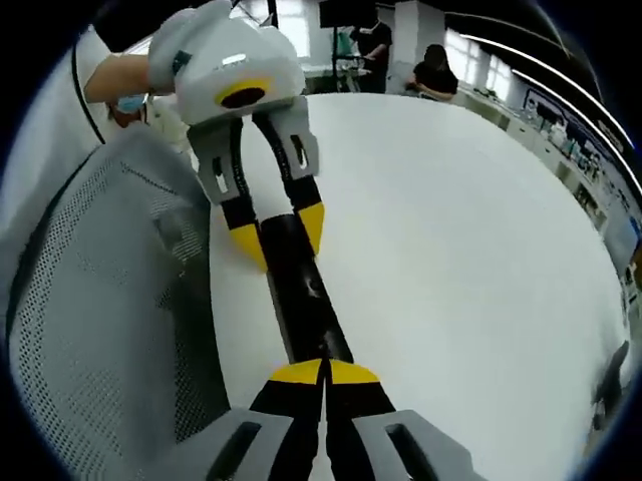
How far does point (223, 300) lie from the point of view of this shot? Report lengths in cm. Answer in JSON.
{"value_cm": 16.8}
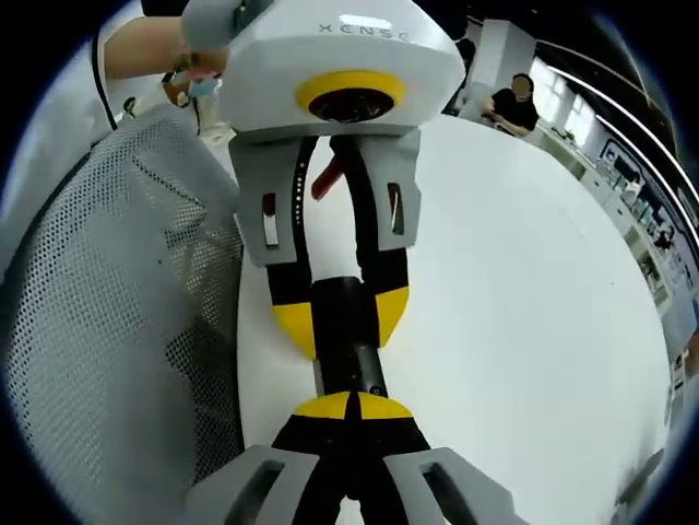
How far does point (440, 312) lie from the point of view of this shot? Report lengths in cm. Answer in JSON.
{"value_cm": 17.7}
